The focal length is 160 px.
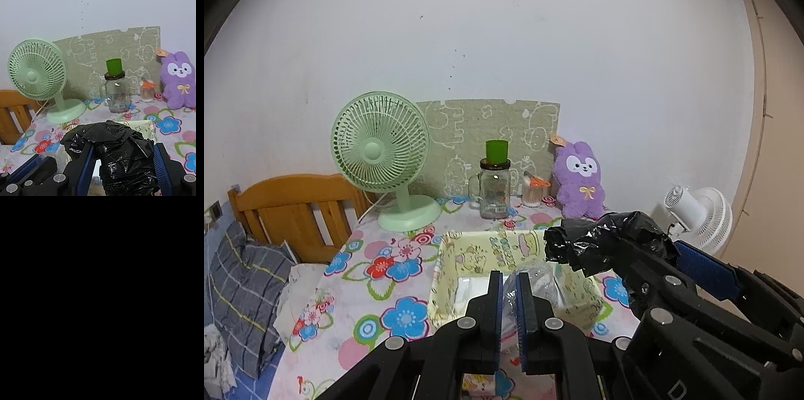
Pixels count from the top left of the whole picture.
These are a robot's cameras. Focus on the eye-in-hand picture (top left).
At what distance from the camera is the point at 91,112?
636mm

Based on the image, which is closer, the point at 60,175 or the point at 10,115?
the point at 60,175

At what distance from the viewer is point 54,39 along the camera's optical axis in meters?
0.656

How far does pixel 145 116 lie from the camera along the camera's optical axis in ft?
1.735

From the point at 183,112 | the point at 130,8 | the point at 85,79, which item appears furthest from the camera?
the point at 85,79

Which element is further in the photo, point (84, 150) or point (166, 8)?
point (166, 8)

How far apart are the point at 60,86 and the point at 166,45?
0.424m

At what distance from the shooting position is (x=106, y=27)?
1.954 feet

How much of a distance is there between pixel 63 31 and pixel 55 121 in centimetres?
36.6

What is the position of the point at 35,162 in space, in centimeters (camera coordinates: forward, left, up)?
(13.6, 6.0, -5.8)

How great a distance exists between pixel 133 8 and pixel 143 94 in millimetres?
341

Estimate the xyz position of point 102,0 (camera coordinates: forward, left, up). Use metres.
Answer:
(0.549, -0.004, 0.376)

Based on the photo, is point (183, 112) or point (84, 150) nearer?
point (84, 150)

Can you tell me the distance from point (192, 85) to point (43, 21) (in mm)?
647

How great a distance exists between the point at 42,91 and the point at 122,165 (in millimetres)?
462

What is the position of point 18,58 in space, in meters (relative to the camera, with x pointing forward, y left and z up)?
(0.466, 0.258, 0.125)

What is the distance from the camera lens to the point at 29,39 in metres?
0.445

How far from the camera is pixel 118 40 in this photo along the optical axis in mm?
610

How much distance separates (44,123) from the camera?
62.3 cm

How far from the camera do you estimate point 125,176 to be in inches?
3.85

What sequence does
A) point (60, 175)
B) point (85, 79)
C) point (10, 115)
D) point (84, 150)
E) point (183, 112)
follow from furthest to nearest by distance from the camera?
point (10, 115)
point (85, 79)
point (183, 112)
point (84, 150)
point (60, 175)

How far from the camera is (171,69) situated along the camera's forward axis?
1.739ft

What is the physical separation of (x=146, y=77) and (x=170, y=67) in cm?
13.4
